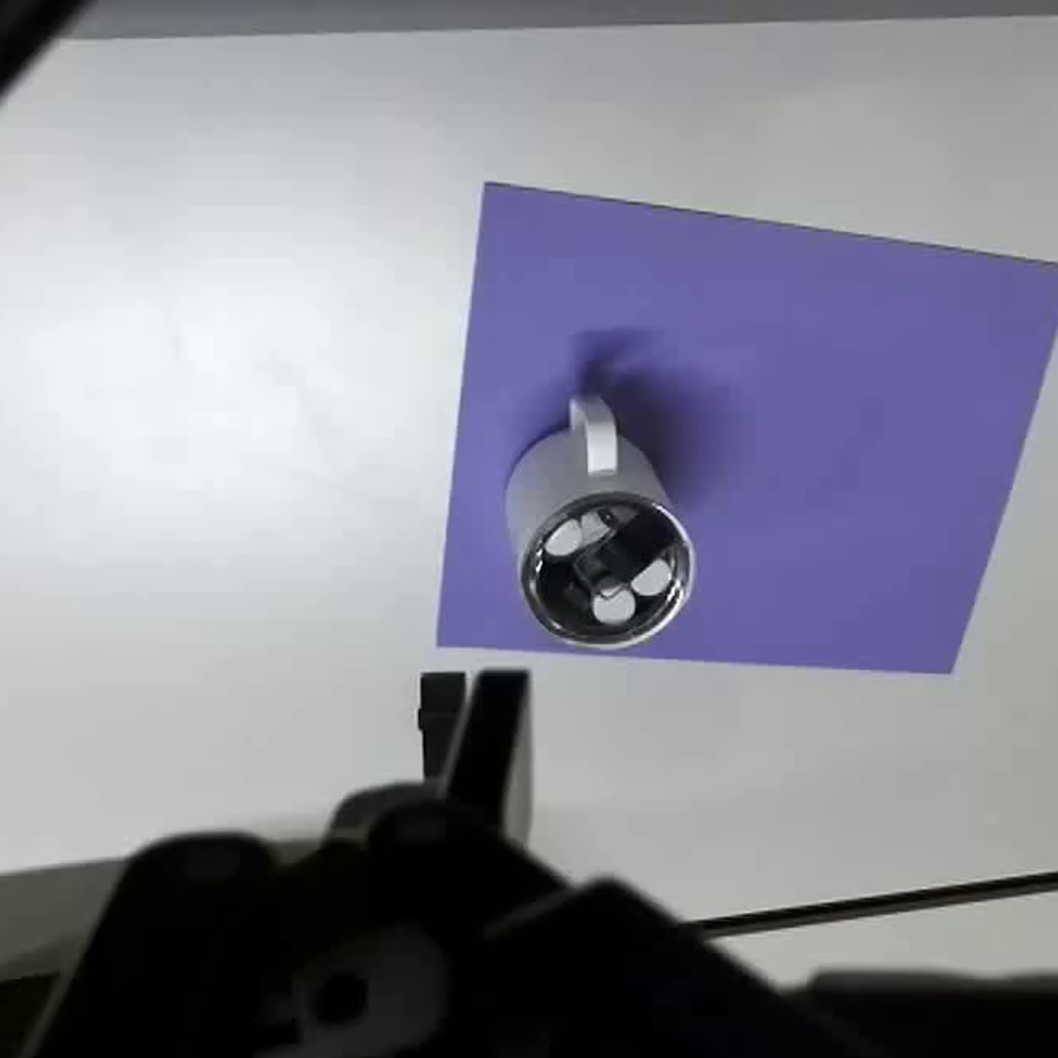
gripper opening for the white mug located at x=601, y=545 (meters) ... 0.079
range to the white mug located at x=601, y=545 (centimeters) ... 58.1
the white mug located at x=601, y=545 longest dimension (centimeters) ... 11.6
